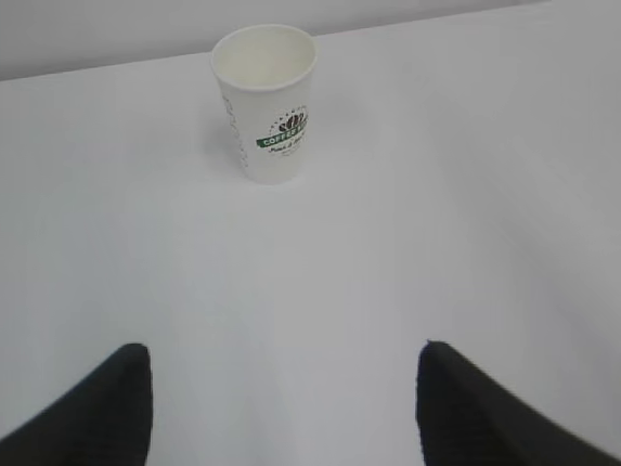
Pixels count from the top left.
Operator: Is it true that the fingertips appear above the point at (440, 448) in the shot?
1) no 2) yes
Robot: 2)
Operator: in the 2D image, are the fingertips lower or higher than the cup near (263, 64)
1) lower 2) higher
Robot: 1)
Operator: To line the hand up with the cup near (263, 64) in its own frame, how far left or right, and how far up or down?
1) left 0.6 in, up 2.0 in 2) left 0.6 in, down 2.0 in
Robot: 1)
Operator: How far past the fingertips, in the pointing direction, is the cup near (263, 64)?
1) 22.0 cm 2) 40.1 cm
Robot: 2)
